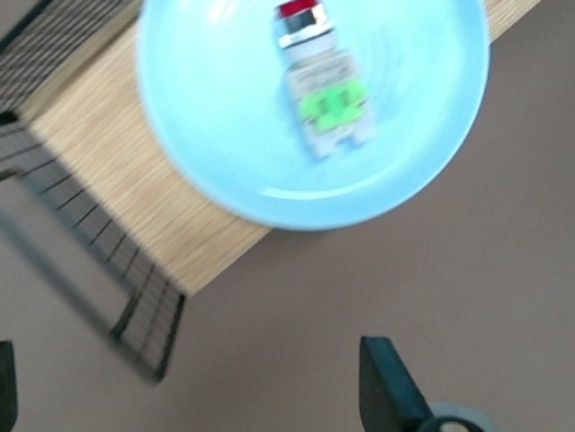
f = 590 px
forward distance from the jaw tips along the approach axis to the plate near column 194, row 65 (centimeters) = 17.0
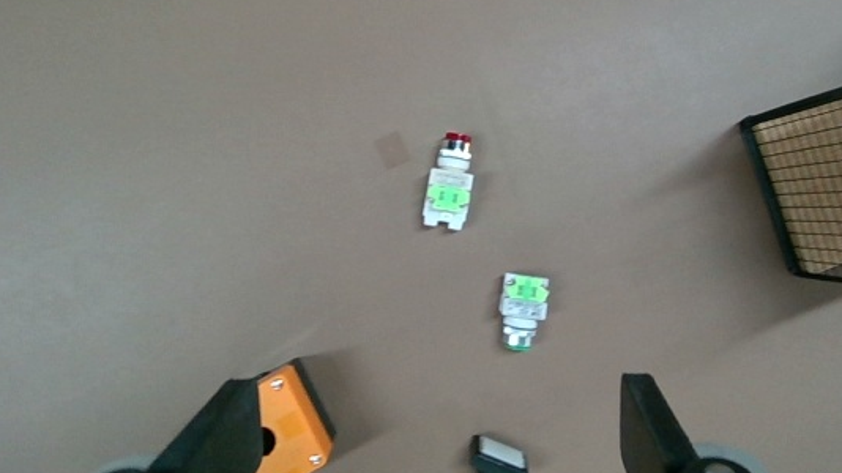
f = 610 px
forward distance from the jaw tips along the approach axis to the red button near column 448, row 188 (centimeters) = 36.5
